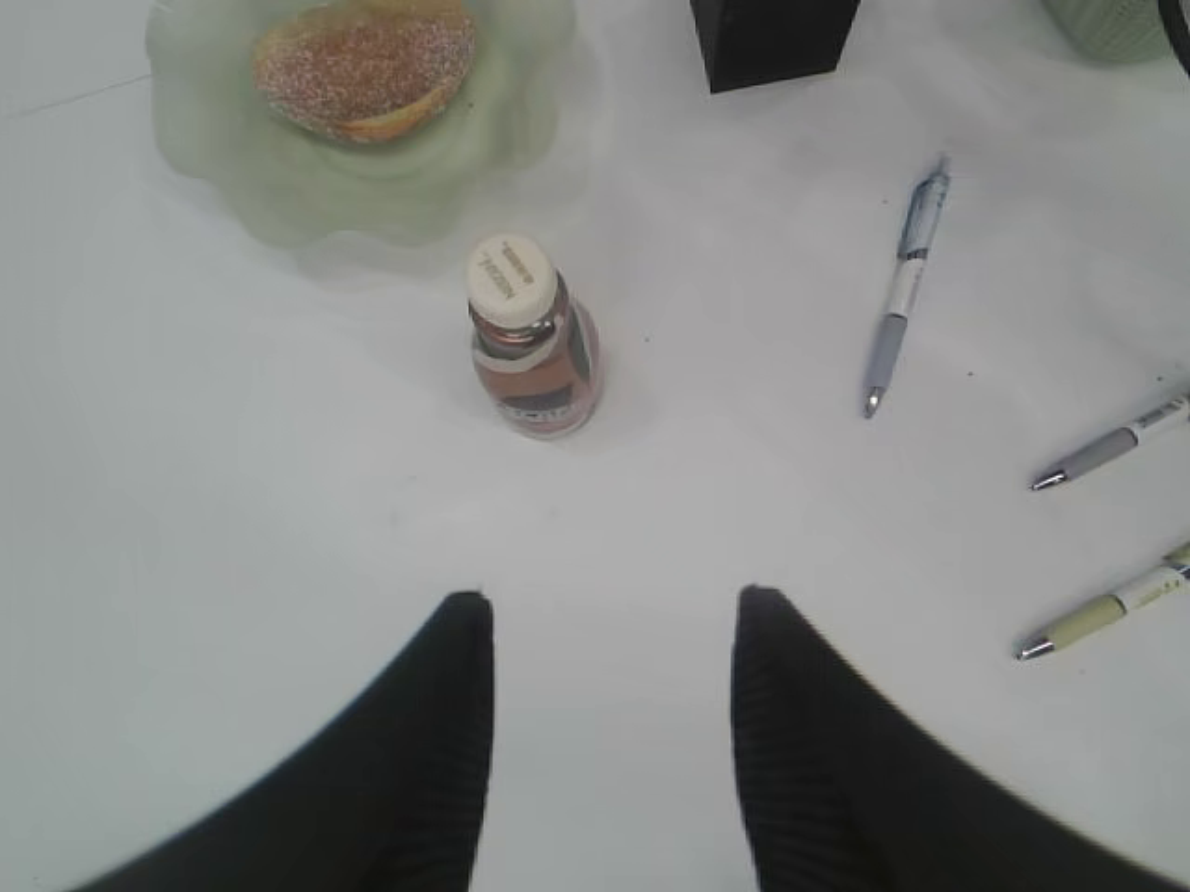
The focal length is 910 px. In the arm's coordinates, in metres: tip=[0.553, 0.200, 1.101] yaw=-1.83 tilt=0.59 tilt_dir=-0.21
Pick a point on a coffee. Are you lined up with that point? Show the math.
Coffee: pixel (530, 335)
Spot straight below the gripper: (623, 633)
Error right in the image ≈ -0.035 m
Error up in the image ≈ 0.110 m
Image right, in the arm's axes = (cos(yaw), sin(yaw)) = (cos(-1.83), sin(-1.83)) = (-0.256, -0.967)
Image up, in the arm's axes = (-sin(yaw), cos(yaw)) = (0.967, -0.256)
Move = error right · image right + error up · image up = -0.035 · (-0.256, -0.967) + 0.110 · (0.967, -0.256) = (0.115, 0.006) m
Goal = tip + move = (0.553, 0.200) + (0.115, 0.006) = (0.668, 0.206) m
Length of the move = √(0.115² + 0.006²) = 0.115 m
Lined up (within 0.02 m)? 0.115 ≥ 0.02, so no
